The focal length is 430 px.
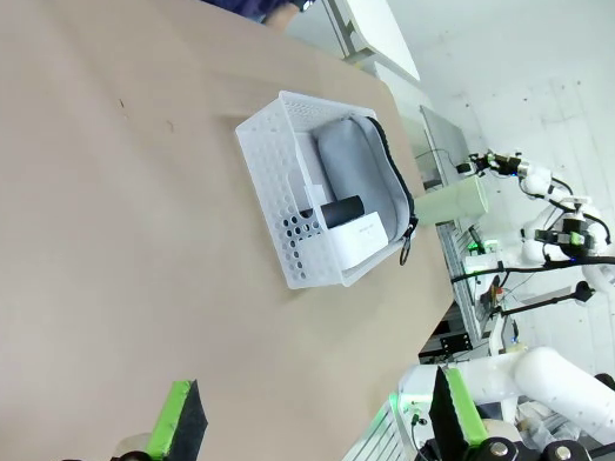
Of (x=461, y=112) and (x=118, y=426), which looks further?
(x=461, y=112)

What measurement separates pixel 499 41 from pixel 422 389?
2.420 meters

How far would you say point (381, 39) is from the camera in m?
1.509

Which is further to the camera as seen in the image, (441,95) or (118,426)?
(441,95)

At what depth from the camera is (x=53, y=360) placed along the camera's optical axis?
23.3 centimetres

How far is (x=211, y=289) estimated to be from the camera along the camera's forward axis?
0.374m

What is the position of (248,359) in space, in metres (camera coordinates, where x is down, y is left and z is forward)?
(0.121, 0.055, 0.387)

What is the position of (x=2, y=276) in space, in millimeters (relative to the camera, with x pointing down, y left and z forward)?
(27, 190, 219)

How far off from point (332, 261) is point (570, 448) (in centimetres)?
35.0

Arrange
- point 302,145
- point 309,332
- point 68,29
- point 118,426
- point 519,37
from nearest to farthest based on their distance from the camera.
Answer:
point 118,426 → point 68,29 → point 309,332 → point 302,145 → point 519,37

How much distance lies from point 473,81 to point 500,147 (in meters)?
0.470

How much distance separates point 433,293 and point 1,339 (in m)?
0.855

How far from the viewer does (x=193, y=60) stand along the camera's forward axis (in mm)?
442

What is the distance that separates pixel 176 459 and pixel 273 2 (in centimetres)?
62.5

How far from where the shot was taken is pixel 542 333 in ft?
8.597

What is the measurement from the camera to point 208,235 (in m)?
0.390

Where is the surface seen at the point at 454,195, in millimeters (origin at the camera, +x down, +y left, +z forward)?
(-79, -328, 915)

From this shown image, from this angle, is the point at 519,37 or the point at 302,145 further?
the point at 519,37

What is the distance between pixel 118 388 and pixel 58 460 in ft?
0.232

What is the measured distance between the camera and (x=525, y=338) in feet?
8.839

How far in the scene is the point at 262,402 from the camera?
0.385m

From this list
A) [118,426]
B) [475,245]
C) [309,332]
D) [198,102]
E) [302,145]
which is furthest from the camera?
[475,245]

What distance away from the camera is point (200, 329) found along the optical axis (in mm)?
349
